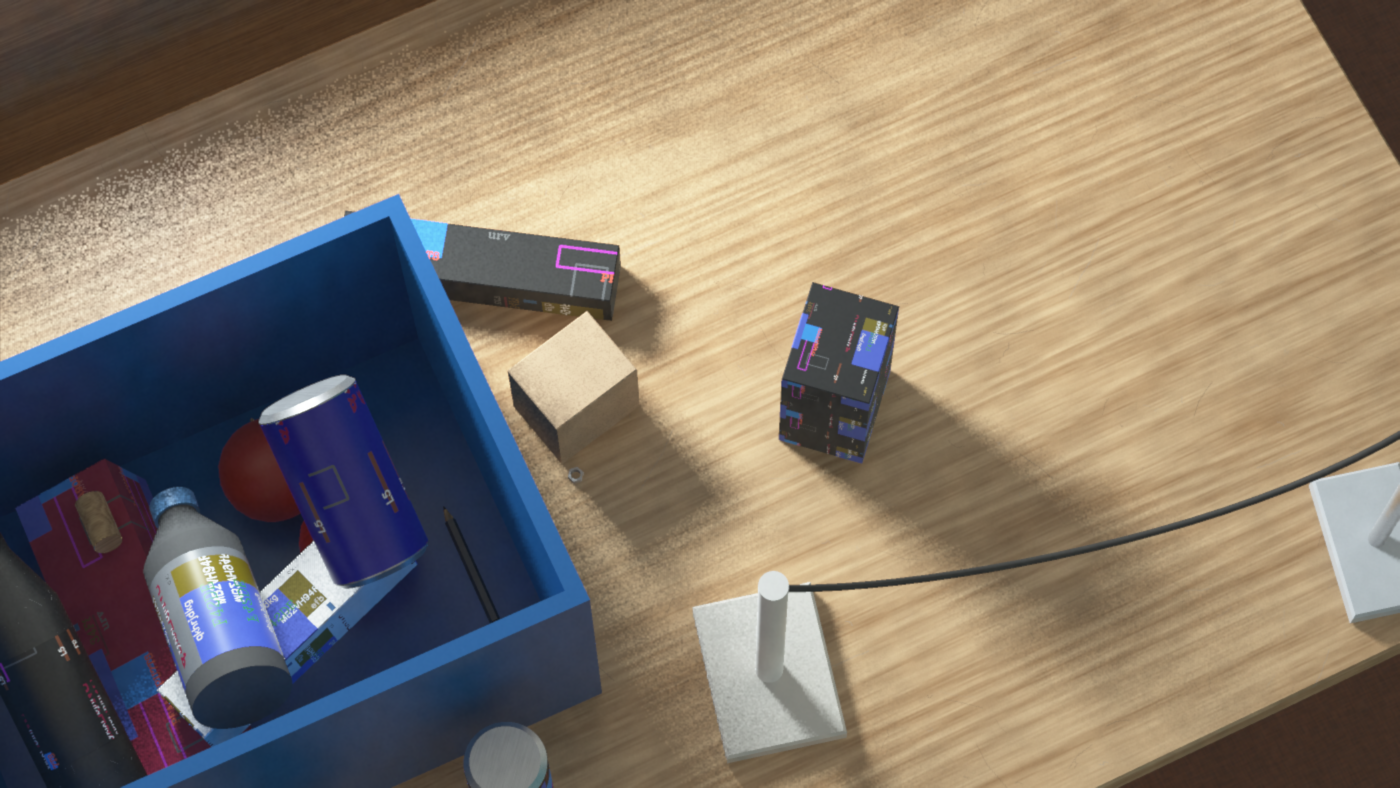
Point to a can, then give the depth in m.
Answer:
[344,482], 2.048 m

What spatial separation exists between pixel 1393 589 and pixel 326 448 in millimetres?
734

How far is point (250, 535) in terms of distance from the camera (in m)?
2.264

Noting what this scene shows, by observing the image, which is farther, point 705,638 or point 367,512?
point 705,638

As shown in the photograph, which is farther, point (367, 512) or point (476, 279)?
point (476, 279)

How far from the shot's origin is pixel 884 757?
221.0 cm

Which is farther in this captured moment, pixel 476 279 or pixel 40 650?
pixel 476 279

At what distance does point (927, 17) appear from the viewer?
2.402 m

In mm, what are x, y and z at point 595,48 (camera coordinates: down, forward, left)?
(-251, 2395, 76)

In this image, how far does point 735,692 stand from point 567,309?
30.2 centimetres

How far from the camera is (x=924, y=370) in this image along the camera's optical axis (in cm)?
230.6

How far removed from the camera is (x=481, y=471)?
2270 millimetres

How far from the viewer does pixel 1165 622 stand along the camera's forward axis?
224.2cm

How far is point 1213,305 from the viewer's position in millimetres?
2322

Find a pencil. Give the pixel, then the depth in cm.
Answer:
[471, 567], 224.8 cm

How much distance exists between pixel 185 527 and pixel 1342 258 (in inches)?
33.07

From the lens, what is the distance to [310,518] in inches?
81.27

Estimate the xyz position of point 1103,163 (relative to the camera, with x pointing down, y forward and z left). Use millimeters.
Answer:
(-165, 2361, -289)

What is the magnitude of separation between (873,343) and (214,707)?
1.626 feet
